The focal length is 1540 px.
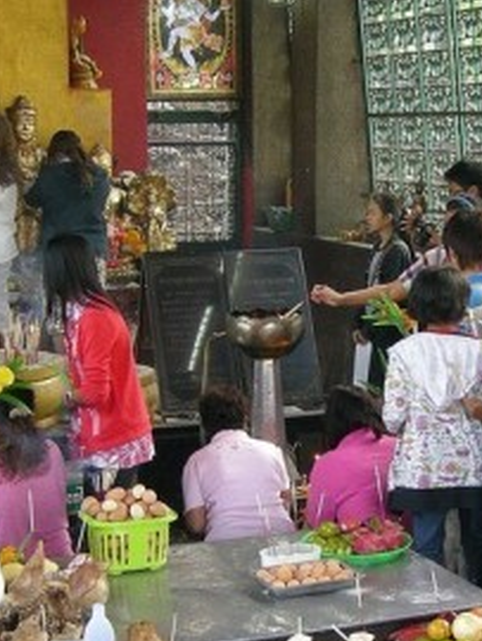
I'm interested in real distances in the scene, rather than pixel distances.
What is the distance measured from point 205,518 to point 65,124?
6.94 metres

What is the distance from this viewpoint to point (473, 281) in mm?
5701

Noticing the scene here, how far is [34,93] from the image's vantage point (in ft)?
37.4

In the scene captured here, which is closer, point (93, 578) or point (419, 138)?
point (93, 578)

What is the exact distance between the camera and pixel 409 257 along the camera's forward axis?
7607mm

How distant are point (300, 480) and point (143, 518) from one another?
2157 mm

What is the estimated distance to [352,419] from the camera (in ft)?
16.7

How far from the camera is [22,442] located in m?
4.62

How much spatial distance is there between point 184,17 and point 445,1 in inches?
129

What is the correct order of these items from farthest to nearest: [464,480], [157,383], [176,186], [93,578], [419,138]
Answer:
[176,186], [419,138], [157,383], [464,480], [93,578]

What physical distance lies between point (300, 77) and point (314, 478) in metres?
7.84

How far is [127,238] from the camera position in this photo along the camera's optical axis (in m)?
11.4

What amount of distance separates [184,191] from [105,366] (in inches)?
304

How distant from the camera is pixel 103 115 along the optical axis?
11546mm

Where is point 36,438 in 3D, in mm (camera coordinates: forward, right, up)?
(4666, -611, -354)

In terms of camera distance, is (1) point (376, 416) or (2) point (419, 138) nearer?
(1) point (376, 416)

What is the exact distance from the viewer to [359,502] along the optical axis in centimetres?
493

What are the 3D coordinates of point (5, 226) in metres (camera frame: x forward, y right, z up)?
(9.75, -1.45, 0.58)

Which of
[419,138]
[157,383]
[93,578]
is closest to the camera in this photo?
[93,578]

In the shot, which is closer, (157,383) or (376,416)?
(376,416)

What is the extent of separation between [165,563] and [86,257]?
1307mm

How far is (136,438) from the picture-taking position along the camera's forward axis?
542 centimetres

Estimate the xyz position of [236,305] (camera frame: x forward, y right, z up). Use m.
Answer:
(8.79, -0.03, 0.09)
